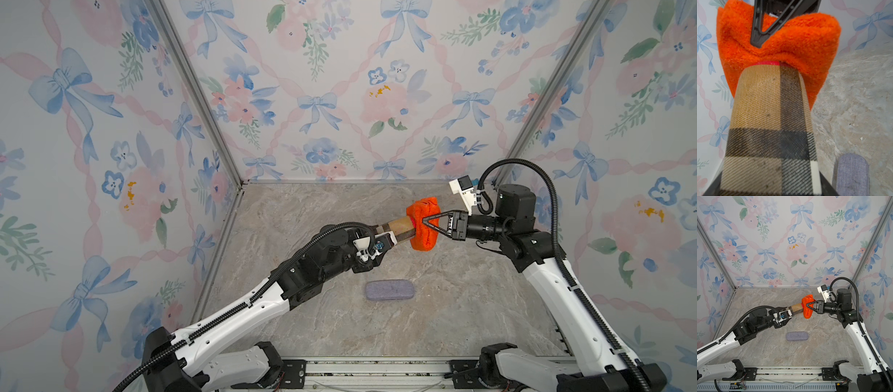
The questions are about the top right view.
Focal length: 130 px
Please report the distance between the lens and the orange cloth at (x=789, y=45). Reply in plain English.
Its depth is about 0.107 m.
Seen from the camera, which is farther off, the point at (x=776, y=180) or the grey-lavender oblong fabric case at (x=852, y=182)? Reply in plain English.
The grey-lavender oblong fabric case at (x=852, y=182), by depth.
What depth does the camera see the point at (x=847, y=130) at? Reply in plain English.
Maybe 0.413 m.
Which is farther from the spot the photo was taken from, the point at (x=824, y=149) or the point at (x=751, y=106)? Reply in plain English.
Probably the point at (x=824, y=149).
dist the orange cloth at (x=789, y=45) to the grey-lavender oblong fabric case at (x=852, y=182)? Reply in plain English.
My estimate is 0.317 m.
